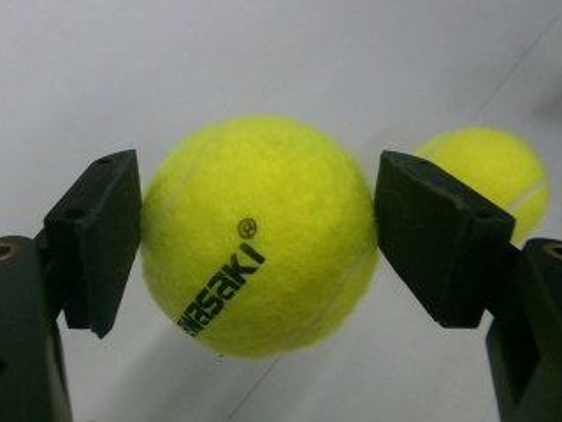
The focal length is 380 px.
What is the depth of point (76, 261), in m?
0.074
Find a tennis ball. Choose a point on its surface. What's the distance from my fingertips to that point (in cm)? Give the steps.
Where the fingertips would meet: pixel (250, 194), depth ≈ 10.8 cm
Tennis ball: pixel (489, 159), depth ≈ 17.2 cm
Ahead = object depth − fingertip depth = 17.2 − 10.8 = 6.4 cm
Right of the fingertips ≈ 11.1 cm
Down from the fingertips ≈ -1.9 cm
Straight-line distance = √(ahead² + right² + down²) = √(6.4² + 11.1² + (-1.9)²) = 13.0 cm
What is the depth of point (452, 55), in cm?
29.7
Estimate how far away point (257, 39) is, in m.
0.275
